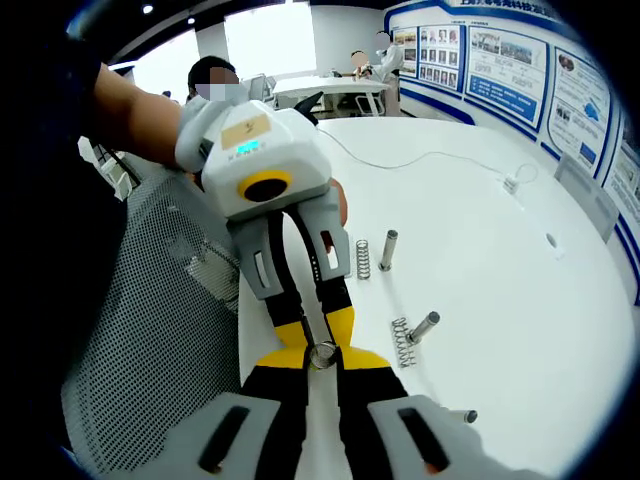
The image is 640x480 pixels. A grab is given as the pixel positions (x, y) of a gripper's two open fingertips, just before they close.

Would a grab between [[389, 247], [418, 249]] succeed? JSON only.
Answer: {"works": false, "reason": "finger_hits_object"}

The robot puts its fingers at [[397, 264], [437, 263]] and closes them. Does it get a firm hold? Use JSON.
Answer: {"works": false, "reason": "finger_hits_object"}

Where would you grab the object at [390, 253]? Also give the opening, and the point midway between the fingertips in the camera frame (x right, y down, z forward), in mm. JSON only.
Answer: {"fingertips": [[366, 254], [407, 250]], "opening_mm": 50, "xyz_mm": [72, 6, 232]}

